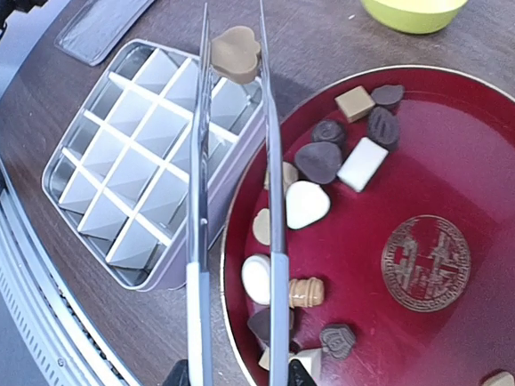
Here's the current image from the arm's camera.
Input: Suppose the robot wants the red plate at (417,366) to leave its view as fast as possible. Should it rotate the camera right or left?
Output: Left.
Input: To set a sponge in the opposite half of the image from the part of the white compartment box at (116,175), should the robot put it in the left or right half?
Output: Right.
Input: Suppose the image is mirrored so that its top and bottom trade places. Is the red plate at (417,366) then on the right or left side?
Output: Right.
